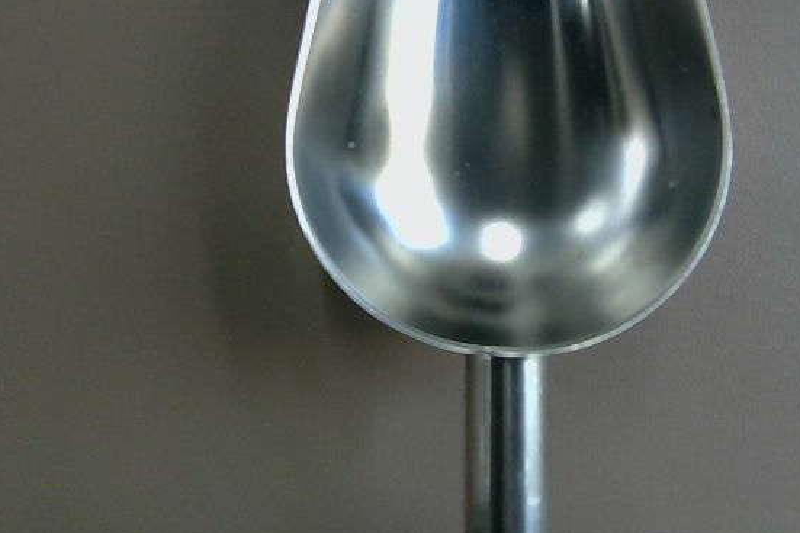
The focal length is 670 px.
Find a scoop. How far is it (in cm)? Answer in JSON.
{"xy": [508, 118], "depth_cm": 18.3}
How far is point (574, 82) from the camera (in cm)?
18.2
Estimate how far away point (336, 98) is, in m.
0.17
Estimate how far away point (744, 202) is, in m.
0.19
